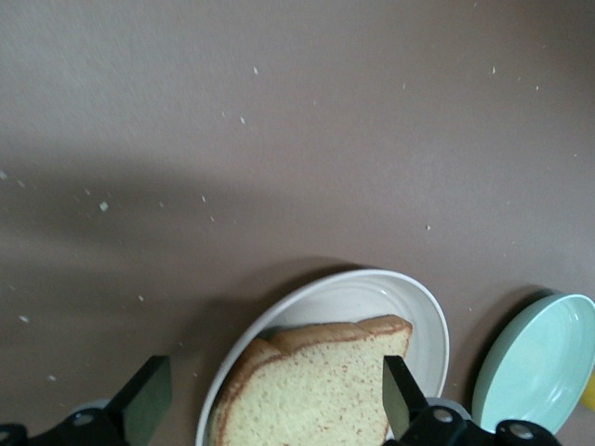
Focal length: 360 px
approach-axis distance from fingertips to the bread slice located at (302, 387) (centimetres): 5
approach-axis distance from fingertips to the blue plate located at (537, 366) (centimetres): 25
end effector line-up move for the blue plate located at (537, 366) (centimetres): right by 29, down by 13
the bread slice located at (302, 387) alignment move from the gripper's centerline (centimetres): right by 1, down by 4
